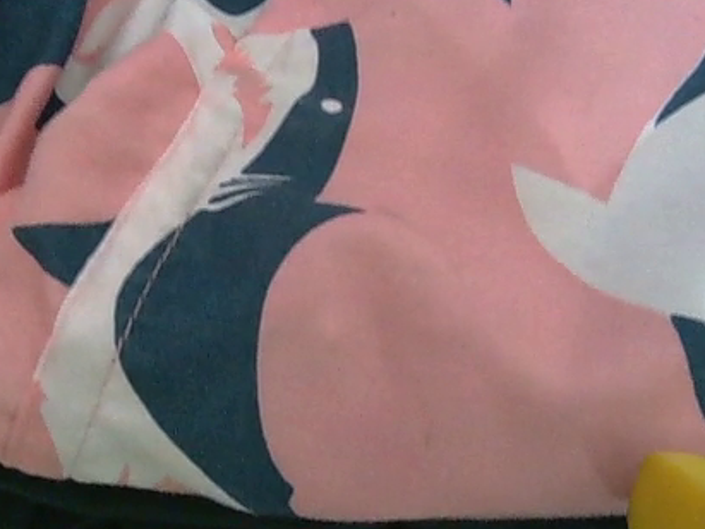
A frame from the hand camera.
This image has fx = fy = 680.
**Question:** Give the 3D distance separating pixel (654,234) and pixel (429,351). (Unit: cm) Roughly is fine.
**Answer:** 4

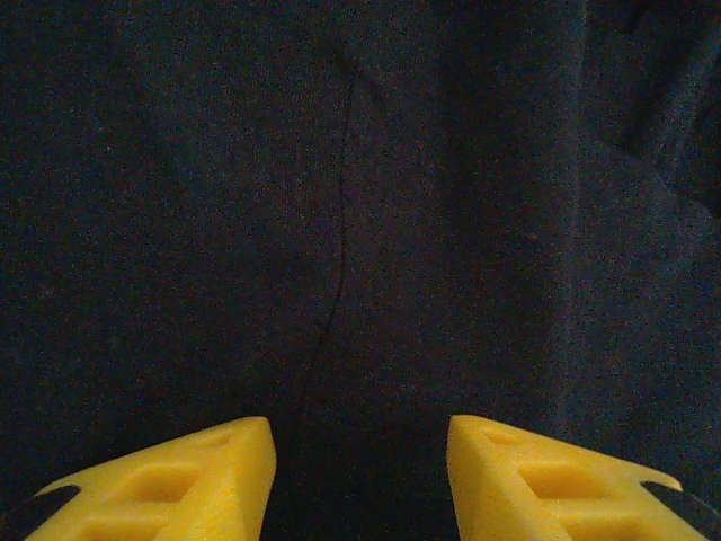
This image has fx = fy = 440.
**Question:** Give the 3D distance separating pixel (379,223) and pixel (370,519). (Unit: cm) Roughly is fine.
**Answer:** 7

